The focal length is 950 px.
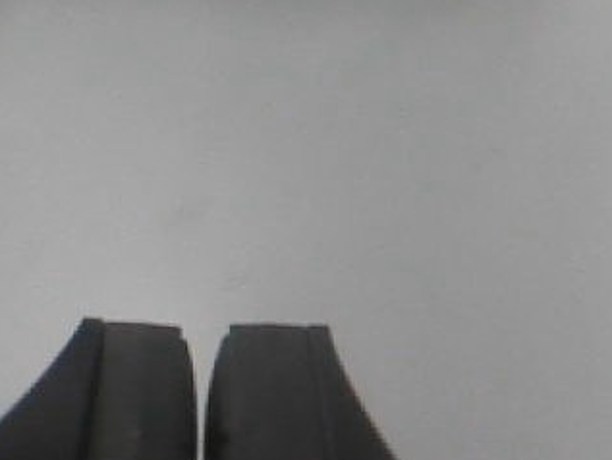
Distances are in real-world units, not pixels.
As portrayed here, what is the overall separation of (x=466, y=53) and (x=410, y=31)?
130 mm

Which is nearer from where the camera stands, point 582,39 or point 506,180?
point 506,180

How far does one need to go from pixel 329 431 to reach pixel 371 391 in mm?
1168

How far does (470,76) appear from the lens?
1822 mm

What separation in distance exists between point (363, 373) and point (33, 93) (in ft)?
2.92

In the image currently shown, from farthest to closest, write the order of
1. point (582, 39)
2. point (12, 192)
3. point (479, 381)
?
point (582, 39) → point (12, 192) → point (479, 381)

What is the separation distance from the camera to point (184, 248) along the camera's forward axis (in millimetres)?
1443

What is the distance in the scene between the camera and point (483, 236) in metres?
1.48

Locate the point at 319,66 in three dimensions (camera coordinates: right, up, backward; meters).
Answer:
(0.027, 0.314, -1.851)

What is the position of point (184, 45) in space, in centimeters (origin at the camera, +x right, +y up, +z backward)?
(-24.3, 37.3, -191.4)

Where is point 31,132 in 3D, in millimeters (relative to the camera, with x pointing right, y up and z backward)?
(-490, 174, -1673)

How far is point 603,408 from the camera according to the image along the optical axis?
1240mm

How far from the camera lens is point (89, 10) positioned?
6.686 feet

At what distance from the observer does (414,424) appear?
1214 millimetres

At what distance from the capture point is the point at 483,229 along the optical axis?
148.9 cm

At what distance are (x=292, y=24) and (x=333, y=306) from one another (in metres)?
0.82

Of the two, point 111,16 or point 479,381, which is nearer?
point 479,381

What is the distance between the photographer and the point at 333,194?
1.55m

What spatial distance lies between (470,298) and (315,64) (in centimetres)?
66.3

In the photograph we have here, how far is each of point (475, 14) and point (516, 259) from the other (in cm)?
74.8

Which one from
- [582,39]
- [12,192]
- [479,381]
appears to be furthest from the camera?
[582,39]

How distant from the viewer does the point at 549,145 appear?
1.65 metres

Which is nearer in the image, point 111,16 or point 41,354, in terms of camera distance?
point 41,354
